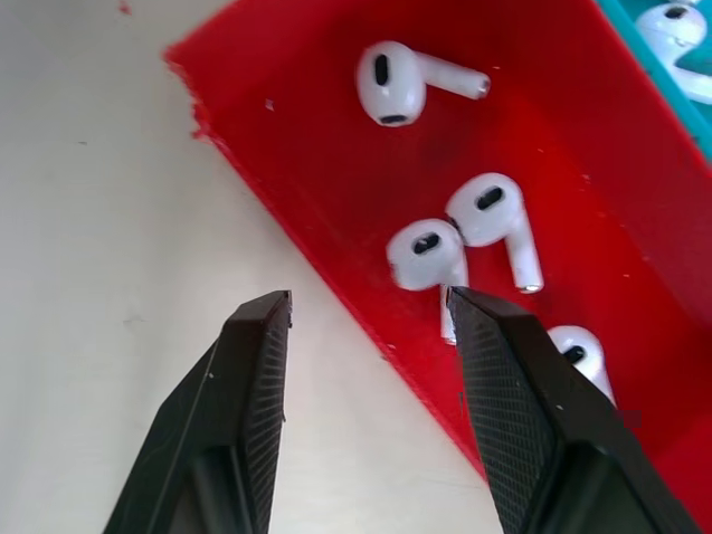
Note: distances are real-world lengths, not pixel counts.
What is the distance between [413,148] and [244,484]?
0.12 m

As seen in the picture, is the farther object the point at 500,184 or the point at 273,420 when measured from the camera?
the point at 500,184

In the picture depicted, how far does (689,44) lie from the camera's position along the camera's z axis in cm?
14.0

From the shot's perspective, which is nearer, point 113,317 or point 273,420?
point 273,420

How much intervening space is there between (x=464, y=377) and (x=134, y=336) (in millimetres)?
112

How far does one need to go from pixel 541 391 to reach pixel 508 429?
0.01 m

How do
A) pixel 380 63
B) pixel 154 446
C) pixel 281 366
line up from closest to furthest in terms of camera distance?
1. pixel 154 446
2. pixel 281 366
3. pixel 380 63

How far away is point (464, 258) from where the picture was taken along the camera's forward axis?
0.15 m

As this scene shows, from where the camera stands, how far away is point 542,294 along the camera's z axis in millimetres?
157

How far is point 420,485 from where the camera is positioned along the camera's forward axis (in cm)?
14.8

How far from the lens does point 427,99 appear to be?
15.0 cm

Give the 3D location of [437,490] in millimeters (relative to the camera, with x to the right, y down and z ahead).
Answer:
(27, 76, 148)

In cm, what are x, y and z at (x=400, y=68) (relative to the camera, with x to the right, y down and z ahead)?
(1.3, -6.0, 13.3)

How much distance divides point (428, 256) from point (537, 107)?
0.07 metres

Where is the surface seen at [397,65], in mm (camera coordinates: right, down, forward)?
(12, -61, 132)

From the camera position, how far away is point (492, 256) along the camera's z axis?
0.507ft

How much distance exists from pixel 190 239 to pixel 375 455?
0.312 feet

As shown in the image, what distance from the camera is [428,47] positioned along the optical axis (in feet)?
0.49

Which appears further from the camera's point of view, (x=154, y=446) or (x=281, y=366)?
(x=281, y=366)

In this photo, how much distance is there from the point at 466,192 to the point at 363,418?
81 mm

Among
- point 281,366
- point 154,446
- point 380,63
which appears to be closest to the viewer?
point 154,446

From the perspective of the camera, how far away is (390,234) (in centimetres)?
15.0

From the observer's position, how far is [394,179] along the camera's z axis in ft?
0.49
